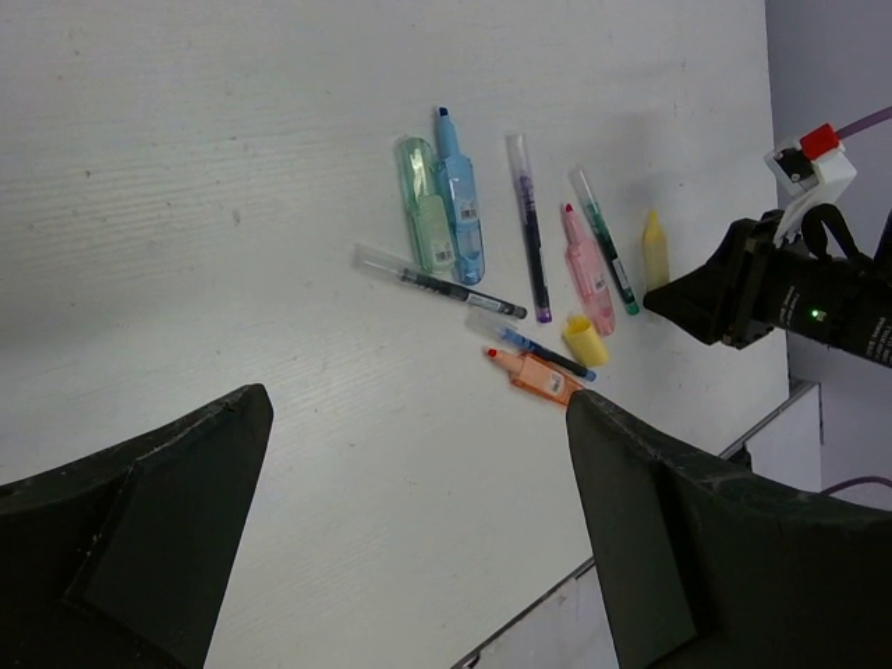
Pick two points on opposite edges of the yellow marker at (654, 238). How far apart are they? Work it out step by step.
Real size: about 7.0 cm
Opposite edges: (652, 211), (658, 287)
Size in pixels = sqrt((658 - 652)^2 + (287 - 211)^2) = 76 px
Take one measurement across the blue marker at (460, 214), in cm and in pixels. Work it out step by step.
Real size: about 11.5 cm
Opposite edges: (446, 109), (471, 285)
Size in pixels = sqrt((471 - 446)^2 + (285 - 109)^2) = 178 px
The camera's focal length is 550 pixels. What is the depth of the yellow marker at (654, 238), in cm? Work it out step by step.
Depth = focal length * real size / size in pixels = 550 * 7.0 / 76 = 50.7 cm
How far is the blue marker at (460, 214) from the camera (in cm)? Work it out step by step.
Depth = focal length * real size / size in pixels = 550 * 11.5 / 178 = 35.5 cm
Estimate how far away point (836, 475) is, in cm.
75.8
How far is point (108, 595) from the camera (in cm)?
7.9
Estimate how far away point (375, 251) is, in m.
0.342
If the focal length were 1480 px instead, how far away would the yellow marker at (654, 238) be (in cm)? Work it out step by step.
Depth = focal length * real size / size in pixels = 1480 * 7.0 / 76 = 136.3 cm
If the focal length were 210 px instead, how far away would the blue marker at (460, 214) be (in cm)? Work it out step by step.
Depth = focal length * real size / size in pixels = 210 * 11.5 / 178 = 13.6 cm
